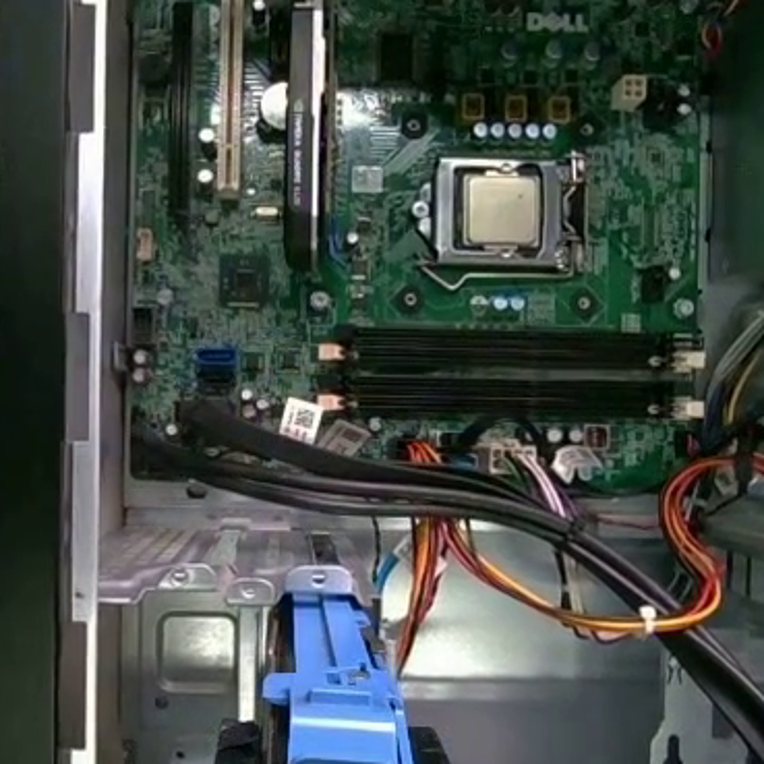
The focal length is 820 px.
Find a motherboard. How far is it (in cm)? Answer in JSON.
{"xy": [419, 160], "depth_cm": 35.0}
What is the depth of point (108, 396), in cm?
32.8
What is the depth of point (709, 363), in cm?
35.8
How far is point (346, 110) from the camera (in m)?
0.350
